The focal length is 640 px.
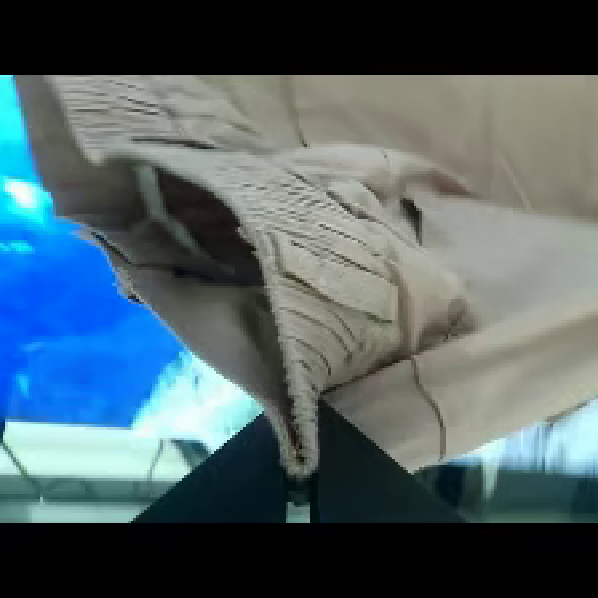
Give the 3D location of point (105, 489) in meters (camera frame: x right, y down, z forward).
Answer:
(-0.080, 0.083, 0.294)

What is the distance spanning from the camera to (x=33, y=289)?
0.27m

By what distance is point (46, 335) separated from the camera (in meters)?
0.28

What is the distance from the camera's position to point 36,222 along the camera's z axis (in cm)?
26.6

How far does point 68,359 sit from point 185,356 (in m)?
0.05

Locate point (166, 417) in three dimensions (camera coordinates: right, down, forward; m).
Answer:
(-0.052, 0.050, 0.298)

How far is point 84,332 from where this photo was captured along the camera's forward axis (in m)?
0.28

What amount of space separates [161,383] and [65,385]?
42mm

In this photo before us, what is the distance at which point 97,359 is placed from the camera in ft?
0.93

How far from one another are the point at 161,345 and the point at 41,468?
75 mm

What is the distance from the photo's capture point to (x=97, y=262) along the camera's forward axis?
0.910ft

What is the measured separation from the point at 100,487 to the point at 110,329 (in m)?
0.07

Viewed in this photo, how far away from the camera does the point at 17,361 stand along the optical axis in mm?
274

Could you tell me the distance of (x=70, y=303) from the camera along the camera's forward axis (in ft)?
0.91

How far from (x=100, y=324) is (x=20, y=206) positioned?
0.06 metres

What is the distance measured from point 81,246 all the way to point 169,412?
85mm

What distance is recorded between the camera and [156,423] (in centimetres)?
29.7

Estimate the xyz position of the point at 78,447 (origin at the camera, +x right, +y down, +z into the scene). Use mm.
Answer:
(-90, 62, 287)
